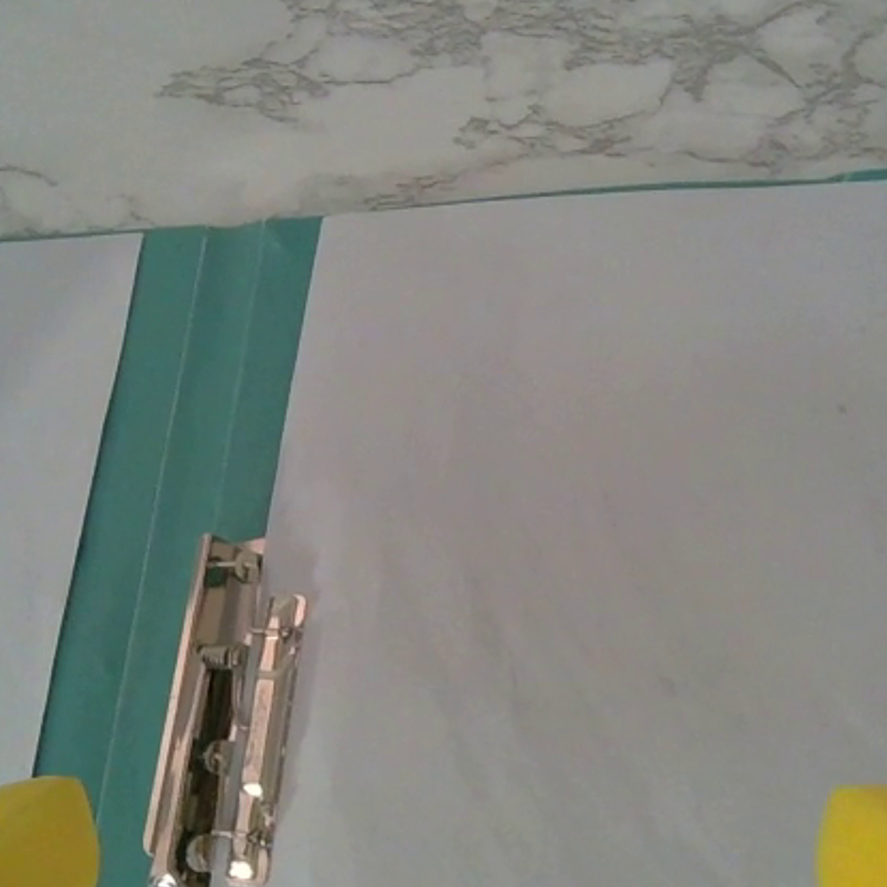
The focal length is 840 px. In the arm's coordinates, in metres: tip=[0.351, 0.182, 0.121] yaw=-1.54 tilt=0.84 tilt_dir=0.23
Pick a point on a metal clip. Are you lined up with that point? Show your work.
Metal clip: pixel (227, 753)
Going straight down, the gripper lands at: (561, 834)
Gap right in the picture: about -0.080 m
Gap up in the picture: about 0.018 m
Picture right, in the arm's axes = (cos(yaw), sin(yaw)) = (cos(-1.54), sin(-1.54)) = (0.031, -1.000)
Picture up, in the arm's axes = (-sin(yaw), cos(yaw)) = (1.000, 0.031)
Move = gap right * picture right + gap up * picture up = -0.080 * (0.031, -1.000) + 0.018 * (1.000, 0.031) = (0.016, 0.081) m
Goal = tip + move = (0.351, 0.182) + (0.016, 0.081) = (0.367, 0.263) m
Distance to move = sqrt(0.016^2 + 0.081^2) = 0.083 m
Lined up (within 0.02 m)? 0.083 >= 0.02, so no
